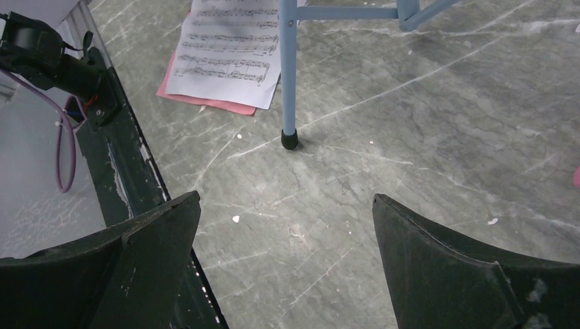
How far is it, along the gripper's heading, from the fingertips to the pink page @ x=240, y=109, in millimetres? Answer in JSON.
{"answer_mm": 231}
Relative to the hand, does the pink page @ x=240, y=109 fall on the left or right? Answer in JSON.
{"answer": "left"}
